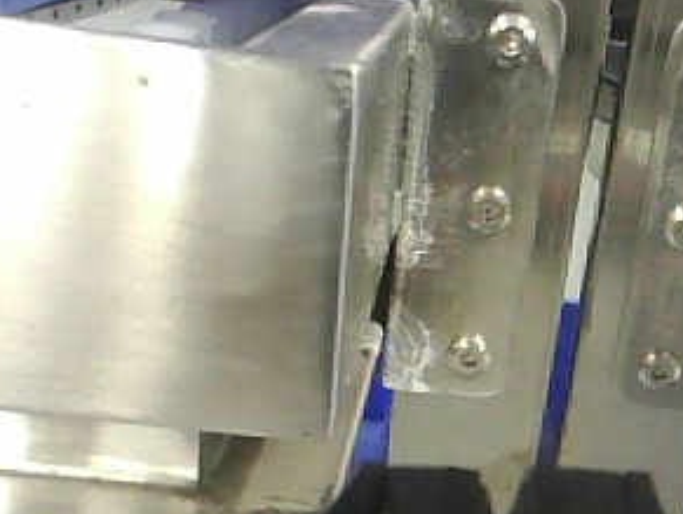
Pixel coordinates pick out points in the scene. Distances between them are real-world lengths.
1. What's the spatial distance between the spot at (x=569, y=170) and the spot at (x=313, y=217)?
15.2 centimeters
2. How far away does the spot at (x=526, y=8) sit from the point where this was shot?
29.9 centimeters
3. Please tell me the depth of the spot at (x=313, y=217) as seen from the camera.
19.4 centimeters
